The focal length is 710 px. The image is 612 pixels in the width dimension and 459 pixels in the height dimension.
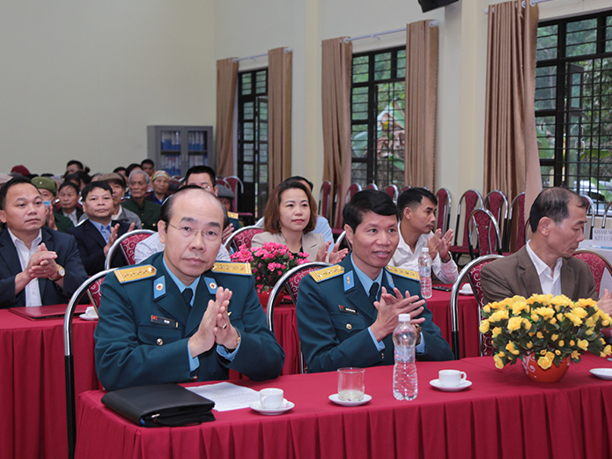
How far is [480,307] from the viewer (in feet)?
10.3

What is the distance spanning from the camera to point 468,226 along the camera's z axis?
709 centimetres

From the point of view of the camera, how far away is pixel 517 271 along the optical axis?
9.44 ft

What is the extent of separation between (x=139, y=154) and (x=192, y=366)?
1133cm

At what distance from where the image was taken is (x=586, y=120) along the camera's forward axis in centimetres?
765

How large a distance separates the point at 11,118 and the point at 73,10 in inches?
84.4

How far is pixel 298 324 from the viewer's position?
2.52 meters

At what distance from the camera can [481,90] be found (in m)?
8.44

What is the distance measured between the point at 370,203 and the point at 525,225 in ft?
17.2

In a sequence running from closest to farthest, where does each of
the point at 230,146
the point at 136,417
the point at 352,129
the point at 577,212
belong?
the point at 136,417 → the point at 577,212 → the point at 352,129 → the point at 230,146

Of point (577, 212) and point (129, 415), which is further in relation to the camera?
point (577, 212)

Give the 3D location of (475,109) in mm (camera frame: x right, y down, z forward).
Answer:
(2004, -1419, 8517)

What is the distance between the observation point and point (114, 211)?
5.30 meters

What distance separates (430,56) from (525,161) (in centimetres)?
191

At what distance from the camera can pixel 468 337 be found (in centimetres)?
378

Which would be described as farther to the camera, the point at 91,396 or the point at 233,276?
the point at 233,276

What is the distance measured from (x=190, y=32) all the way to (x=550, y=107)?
7.47 m

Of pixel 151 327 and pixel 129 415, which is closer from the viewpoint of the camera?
pixel 129 415

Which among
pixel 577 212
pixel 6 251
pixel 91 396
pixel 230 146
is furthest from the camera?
pixel 230 146

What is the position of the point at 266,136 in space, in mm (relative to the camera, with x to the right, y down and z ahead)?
(-686, -1613, 12352)

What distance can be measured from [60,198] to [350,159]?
4835 mm

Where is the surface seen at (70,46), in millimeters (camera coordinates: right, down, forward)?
(-3981, -3100, 12067)

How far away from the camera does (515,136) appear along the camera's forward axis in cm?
793
